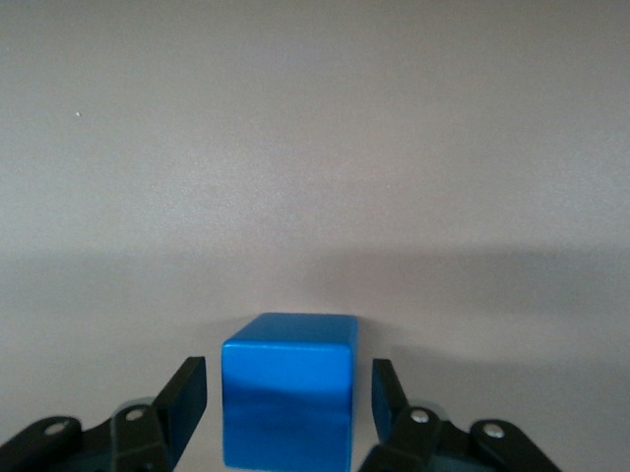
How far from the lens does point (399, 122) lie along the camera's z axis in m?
0.178

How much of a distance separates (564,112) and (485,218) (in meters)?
0.058

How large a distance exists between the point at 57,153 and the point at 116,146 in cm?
3.5

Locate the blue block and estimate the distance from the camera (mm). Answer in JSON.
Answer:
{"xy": [288, 388], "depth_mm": 138}

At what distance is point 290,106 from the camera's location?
0.606ft

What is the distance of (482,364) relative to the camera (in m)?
0.175

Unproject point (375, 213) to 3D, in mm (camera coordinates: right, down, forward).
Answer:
(27, -11, 180)

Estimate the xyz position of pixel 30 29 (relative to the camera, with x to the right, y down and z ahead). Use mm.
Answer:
(-154, -112, 203)

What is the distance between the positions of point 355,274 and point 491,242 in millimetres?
64

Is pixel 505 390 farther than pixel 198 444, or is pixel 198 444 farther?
pixel 198 444

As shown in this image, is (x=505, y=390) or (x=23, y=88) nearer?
(x=505, y=390)

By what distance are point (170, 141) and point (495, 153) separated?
0.158 metres

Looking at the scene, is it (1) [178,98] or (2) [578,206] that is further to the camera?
(1) [178,98]

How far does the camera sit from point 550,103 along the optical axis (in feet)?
0.555

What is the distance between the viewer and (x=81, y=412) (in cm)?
20.3

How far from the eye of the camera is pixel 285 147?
7.30 inches

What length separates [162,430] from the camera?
11.4 cm

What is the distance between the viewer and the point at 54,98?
0.663 ft
